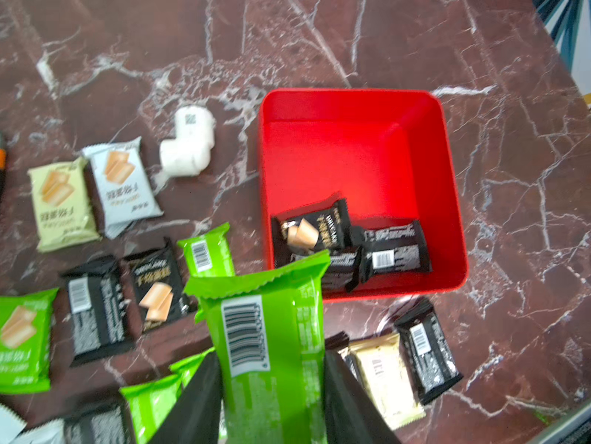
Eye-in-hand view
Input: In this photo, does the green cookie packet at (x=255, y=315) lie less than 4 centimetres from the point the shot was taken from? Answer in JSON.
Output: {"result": false}
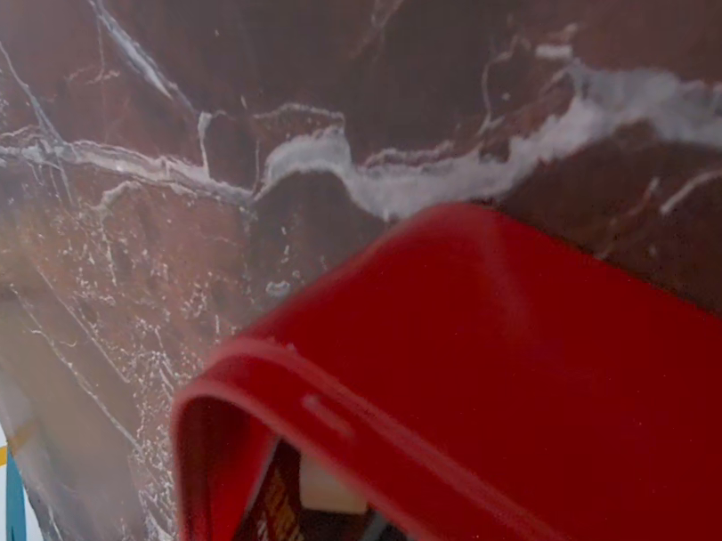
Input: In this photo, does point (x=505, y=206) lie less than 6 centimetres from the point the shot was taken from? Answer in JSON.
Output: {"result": false}
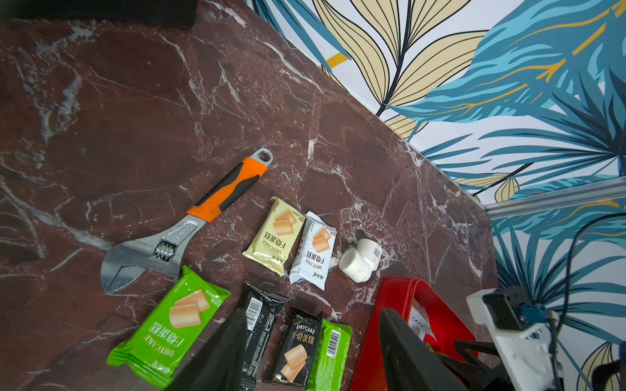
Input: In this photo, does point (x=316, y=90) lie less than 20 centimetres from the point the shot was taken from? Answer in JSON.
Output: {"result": false}
